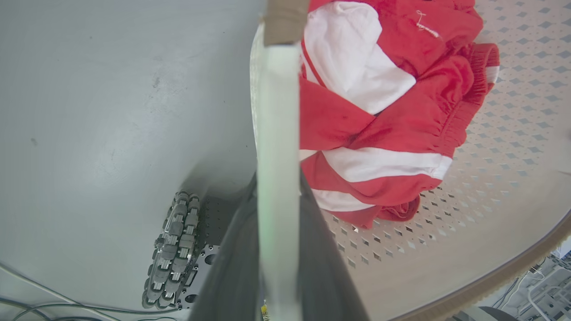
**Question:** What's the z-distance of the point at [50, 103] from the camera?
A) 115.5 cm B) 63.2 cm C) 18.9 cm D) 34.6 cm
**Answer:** D

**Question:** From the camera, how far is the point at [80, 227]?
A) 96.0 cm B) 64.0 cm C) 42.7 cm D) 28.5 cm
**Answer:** C

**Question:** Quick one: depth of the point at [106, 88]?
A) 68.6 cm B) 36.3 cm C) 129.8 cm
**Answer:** B

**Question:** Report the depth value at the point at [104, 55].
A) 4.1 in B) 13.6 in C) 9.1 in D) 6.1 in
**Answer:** B

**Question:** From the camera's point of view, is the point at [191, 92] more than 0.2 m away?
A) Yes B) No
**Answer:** A

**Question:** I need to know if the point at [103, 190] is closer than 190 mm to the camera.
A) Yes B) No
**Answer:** B

